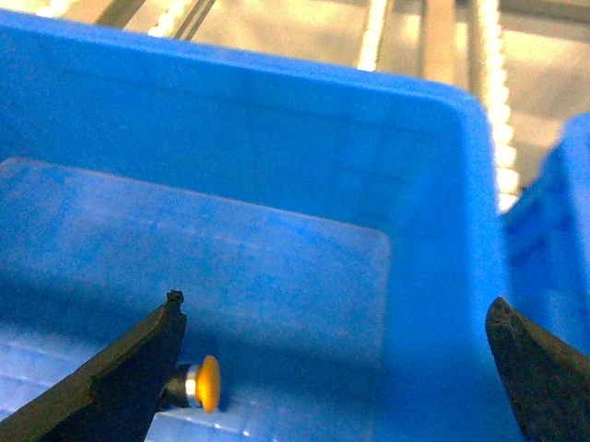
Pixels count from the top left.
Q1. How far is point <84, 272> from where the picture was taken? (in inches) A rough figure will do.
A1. 12 in

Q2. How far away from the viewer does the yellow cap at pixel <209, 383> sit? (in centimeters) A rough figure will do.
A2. 24 cm

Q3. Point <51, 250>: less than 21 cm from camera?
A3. No

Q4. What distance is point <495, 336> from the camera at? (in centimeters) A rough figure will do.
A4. 10 cm

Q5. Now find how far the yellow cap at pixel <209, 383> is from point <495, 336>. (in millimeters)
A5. 192 mm

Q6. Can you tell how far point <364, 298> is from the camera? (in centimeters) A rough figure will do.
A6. 30 cm

